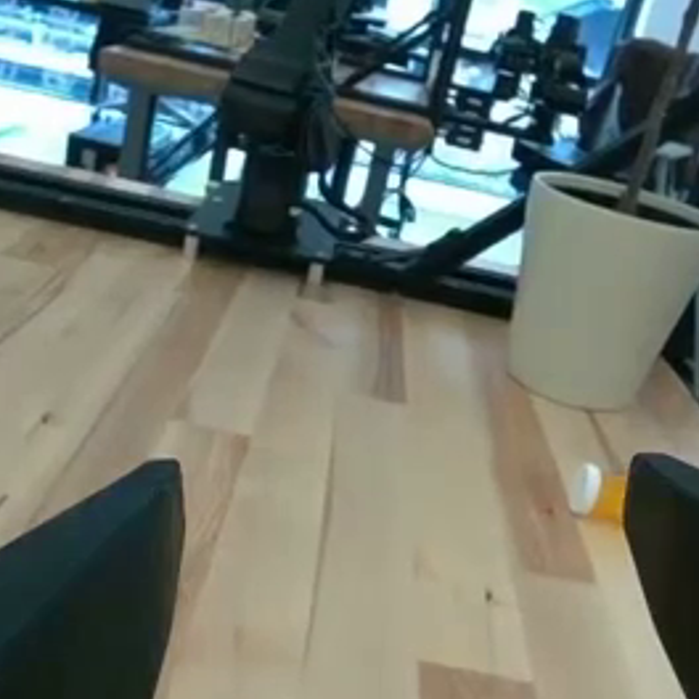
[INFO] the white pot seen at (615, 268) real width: 10.8 cm
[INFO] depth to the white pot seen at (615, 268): 54.8 cm
